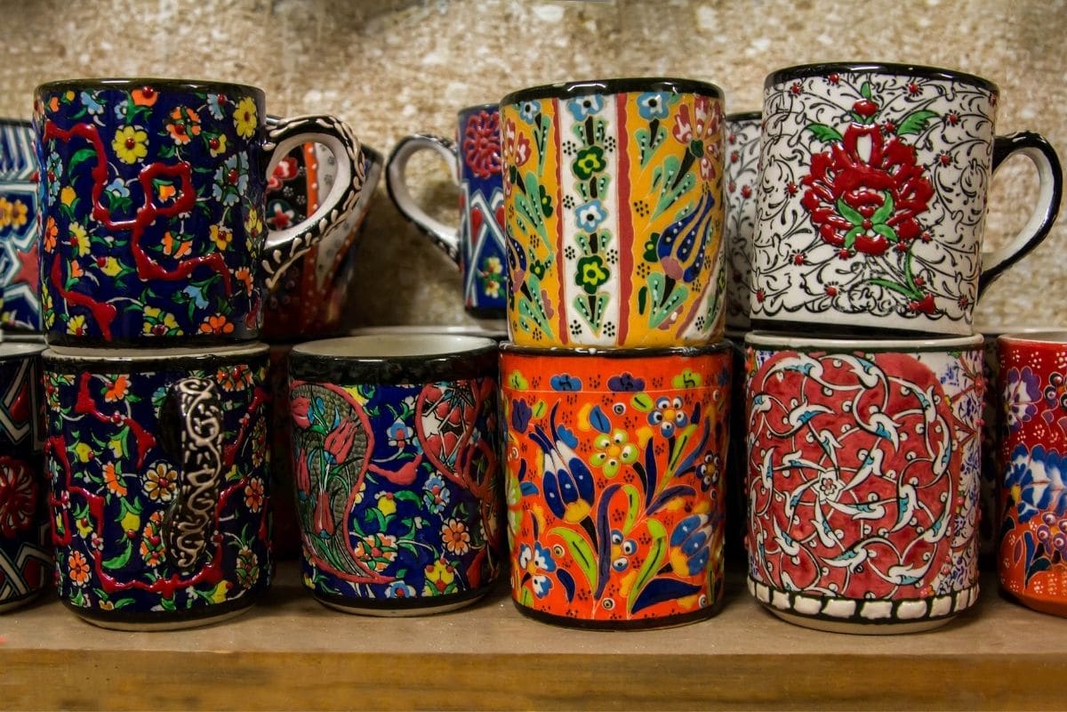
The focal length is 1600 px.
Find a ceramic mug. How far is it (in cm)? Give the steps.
Position in the image: (169, 207)
Edge pixels: (44, 252), (357, 143)
Apparent span = sqrt((357 - 44)^2 + (252 - 143)^2) = 331 px
Actual span ≈ 11.6 cm
Depth = focal length * actual span / apparent span = 1600 * 11.6 / 331 = 56.1 cm
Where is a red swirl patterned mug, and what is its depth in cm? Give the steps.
Position in the image: (864, 480)
Edge pixels: (860, 341), (869, 631)
Apparent span = sqrt((869 - 860)^2 + (631 - 341)^2) = 290 px
Actual span ≈ 10.1 cm
Depth = focal length * actual span / apparent span = 1600 * 10.1 / 290 = 55.7 cm
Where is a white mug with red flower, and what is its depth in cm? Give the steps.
Position in the image: (882, 198)
Edge pixels: (750, 287), (993, 123)
Apparent span = sqrt((993 - 750)^2 + (287 - 123)^2) = 293 px
Actual span ≈ 10.2 cm
Depth = focal length * actual span / apparent span = 1600 * 10.2 / 293 = 55.7 cm
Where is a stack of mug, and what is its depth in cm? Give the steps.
Position in the image: (870, 342)
Edge pixels: (853, 627), (891, 68)
Apparent span = sqrt((891 - 853)^2 + (627 - 68)^2) = 560 px
Actual span ≈ 19.5 cm
Depth = focal length * actual span / apparent span = 1600 * 19.5 / 560 = 55.7 cm
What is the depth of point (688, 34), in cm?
69.9
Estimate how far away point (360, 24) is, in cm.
71.4
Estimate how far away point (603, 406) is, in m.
0.56
